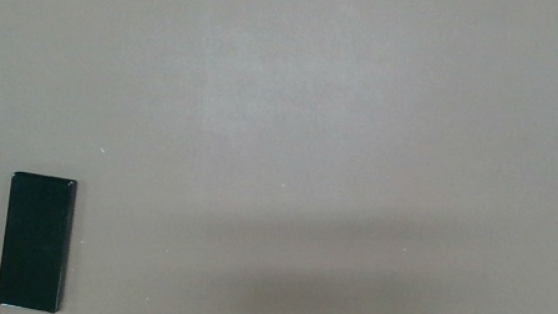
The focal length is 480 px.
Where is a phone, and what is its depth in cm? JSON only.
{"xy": [34, 262], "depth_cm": 55.1}
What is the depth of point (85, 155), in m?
0.552
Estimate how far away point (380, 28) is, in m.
0.541
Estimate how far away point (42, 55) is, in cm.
54.2
